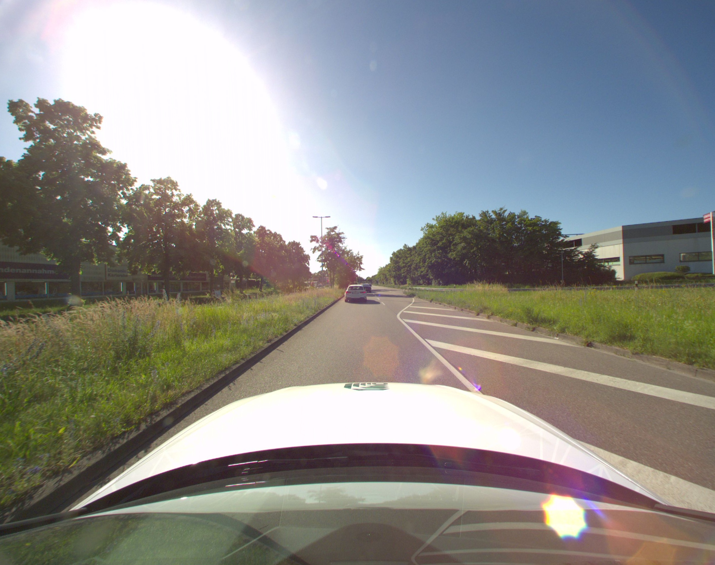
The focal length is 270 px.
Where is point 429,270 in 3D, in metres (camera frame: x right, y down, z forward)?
(14.75, -2.25, 59.35)

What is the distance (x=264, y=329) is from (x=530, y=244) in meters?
42.1

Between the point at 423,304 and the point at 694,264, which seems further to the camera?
the point at 694,264

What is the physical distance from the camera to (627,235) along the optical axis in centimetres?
3742

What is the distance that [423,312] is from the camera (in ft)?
45.1

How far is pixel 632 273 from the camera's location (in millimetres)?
37259

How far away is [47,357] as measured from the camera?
3911 mm

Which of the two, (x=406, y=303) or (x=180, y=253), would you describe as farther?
(x=180, y=253)

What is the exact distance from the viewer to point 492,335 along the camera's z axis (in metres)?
7.66

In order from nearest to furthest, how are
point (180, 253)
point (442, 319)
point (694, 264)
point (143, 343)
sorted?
point (143, 343)
point (442, 319)
point (180, 253)
point (694, 264)

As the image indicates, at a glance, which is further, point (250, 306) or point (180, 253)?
point (180, 253)

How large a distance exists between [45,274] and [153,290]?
1432 cm

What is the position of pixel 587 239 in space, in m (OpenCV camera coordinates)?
(36.77, -6.73, 43.82)

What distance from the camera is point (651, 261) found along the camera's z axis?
3636 centimetres

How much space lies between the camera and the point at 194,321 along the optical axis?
650 cm

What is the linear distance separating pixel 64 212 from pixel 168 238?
11.2 metres

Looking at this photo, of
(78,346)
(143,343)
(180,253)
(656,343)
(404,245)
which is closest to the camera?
(78,346)

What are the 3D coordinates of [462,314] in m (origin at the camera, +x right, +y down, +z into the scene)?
(4.78, 1.56, 12.75)

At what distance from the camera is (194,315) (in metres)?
6.32

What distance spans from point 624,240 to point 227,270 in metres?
62.2

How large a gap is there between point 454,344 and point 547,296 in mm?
11720

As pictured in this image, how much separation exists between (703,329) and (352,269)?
179 feet

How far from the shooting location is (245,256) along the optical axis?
1671 inches
